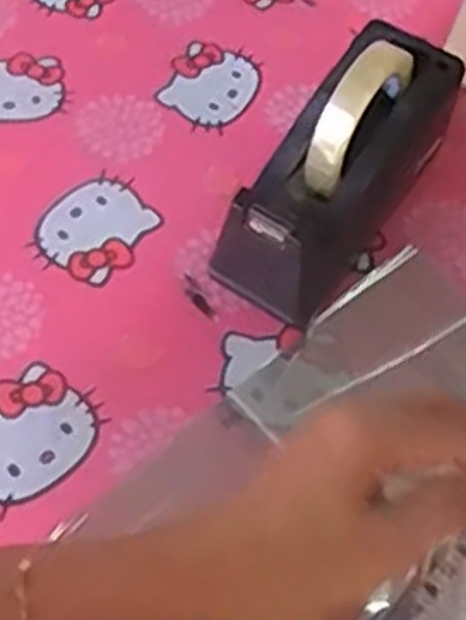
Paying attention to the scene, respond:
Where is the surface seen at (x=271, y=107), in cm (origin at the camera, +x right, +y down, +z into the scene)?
(3.0, -15.8, 75.4)

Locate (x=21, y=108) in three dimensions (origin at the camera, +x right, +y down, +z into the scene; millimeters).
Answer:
(-163, -155, 748)

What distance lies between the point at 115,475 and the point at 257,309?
0.142 meters

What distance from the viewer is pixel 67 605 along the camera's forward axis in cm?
38.1

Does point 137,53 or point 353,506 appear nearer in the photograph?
point 353,506

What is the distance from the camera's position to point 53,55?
0.780 meters

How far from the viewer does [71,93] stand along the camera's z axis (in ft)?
2.487

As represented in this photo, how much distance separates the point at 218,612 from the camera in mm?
370

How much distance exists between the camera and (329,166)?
1.995 ft

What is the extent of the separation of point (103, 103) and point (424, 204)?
10.12 inches

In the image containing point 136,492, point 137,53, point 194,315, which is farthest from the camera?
point 137,53

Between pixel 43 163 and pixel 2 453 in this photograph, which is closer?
pixel 2 453

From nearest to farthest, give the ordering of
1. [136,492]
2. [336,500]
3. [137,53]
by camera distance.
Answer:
[336,500] → [136,492] → [137,53]

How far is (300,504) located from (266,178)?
30.9 centimetres

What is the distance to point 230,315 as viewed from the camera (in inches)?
25.82

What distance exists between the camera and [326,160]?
23.87 inches

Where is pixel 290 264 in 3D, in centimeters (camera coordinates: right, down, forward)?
(3.5, -2.8, 59.4)

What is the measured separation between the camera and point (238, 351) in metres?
0.645

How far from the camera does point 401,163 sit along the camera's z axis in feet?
2.127

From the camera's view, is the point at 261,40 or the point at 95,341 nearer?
the point at 95,341

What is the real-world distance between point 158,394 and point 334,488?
268 mm

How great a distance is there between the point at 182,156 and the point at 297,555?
1.371 ft

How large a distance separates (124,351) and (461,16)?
0.422 meters
